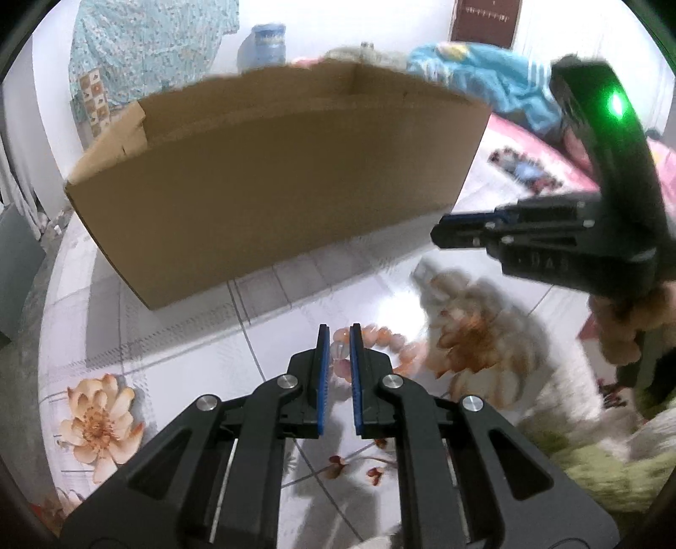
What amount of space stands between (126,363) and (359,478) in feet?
0.533

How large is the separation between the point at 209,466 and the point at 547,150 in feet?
2.235

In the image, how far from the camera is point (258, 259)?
0.560 feet

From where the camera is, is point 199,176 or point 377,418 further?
point 199,176

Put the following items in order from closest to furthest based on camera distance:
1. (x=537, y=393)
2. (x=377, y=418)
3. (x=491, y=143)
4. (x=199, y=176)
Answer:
(x=377, y=418) < (x=199, y=176) < (x=537, y=393) < (x=491, y=143)

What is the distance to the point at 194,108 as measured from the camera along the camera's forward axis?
0.219 metres

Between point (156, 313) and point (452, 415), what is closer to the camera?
point (452, 415)

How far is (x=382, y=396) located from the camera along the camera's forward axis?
0.076 meters

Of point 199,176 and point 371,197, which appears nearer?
point 199,176

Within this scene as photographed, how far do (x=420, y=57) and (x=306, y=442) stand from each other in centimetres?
94.9

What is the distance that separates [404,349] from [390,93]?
0.271m

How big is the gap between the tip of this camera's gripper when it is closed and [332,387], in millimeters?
30

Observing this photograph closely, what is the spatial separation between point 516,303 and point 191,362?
0.240 metres

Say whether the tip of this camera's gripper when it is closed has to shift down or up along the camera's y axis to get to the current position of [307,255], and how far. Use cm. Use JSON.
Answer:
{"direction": "up", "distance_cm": 4.6}

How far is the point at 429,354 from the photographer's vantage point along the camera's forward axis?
0.489ft

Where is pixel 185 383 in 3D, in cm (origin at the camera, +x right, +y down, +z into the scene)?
(-9.2, 6.7, 12.5)

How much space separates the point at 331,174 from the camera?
14.3cm

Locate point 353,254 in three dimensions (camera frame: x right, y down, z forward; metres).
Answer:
(0.011, -0.013, 0.196)

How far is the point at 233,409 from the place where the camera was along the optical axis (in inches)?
2.74

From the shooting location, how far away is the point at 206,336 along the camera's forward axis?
0.478ft

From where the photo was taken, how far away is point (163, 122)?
0.208 meters

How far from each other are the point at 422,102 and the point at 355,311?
14.0 cm

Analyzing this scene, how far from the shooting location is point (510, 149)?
0.307 metres

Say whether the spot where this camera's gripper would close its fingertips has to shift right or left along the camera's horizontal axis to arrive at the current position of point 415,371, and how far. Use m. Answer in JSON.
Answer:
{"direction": "right", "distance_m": 0.046}

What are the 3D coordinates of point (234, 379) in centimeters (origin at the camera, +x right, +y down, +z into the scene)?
(-6.0, 6.2, 13.1)

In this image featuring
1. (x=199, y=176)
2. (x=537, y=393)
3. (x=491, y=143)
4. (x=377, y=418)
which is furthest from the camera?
(x=491, y=143)

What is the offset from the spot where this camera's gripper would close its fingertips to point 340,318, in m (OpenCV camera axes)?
(0.001, -0.005, 0.032)
